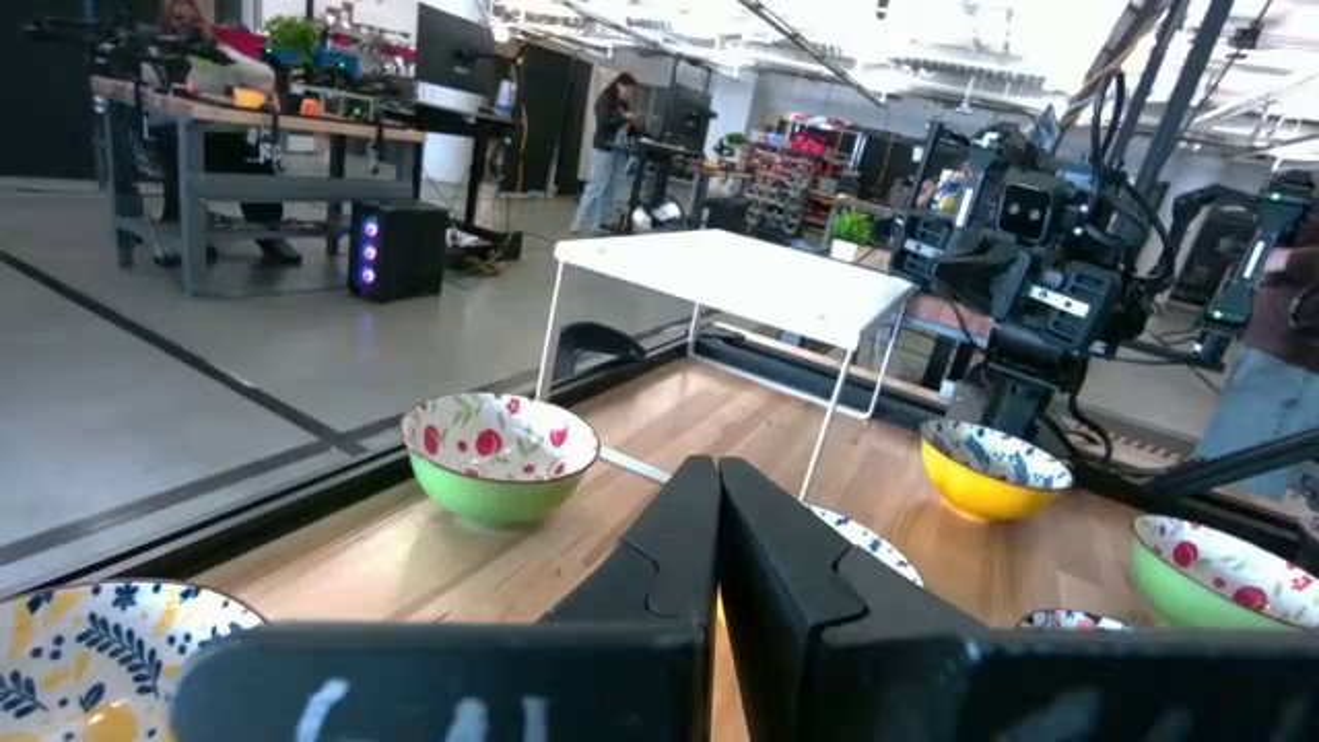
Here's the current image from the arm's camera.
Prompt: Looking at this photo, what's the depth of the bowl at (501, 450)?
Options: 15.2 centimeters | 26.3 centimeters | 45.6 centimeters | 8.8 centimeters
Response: 45.6 centimeters

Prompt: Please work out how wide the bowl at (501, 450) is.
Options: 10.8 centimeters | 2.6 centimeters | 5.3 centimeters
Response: 10.8 centimeters

